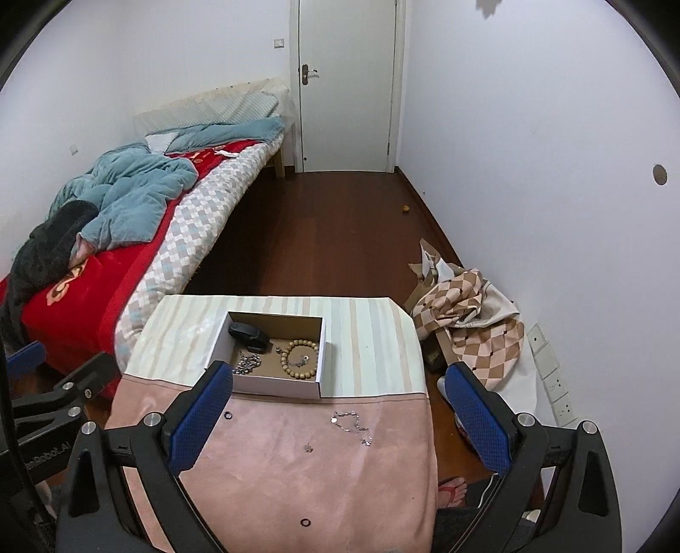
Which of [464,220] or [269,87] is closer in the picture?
[464,220]

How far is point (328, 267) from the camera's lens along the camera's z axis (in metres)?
1.315

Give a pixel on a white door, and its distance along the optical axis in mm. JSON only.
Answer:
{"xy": [347, 85], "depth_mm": 1701}

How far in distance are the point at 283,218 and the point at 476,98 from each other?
53.08 inches

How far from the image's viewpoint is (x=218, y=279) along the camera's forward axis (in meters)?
1.236

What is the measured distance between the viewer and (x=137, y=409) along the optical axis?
0.342 meters

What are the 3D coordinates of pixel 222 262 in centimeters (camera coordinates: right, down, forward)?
(-63.1, -14.5, 132.9)

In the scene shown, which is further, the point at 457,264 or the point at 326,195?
the point at 326,195

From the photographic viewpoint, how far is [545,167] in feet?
1.827

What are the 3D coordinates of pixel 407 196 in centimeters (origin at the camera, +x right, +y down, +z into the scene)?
(55.2, -73.2, 193.9)

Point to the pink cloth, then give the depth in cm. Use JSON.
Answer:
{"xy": [298, 468], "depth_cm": 31.5}

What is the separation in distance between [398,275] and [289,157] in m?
1.627

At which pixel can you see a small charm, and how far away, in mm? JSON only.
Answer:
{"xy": [307, 447], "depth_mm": 339}

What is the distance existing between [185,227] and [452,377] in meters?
0.863

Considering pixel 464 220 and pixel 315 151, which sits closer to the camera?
pixel 464 220

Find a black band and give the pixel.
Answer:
(249, 332)

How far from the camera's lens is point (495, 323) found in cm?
72.5

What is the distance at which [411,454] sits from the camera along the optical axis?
0.330 m

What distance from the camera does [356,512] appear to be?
0.874 feet

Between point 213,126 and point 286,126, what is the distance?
0.607 metres

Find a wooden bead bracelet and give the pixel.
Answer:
(300, 360)

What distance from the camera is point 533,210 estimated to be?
0.660 meters

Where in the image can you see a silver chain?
[247, 365]
